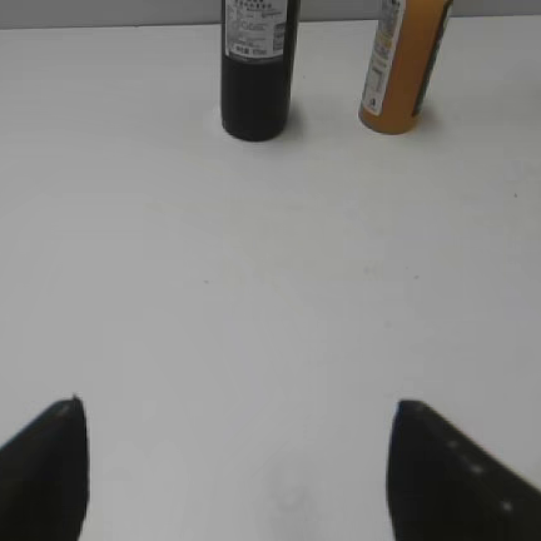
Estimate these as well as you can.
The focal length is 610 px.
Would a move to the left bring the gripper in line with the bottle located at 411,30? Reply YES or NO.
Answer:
NO.
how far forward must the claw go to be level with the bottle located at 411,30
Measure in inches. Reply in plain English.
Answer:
Looking down the gripper's axis, the fingertips are behind the bottle located at 411,30 by 15.4 inches.
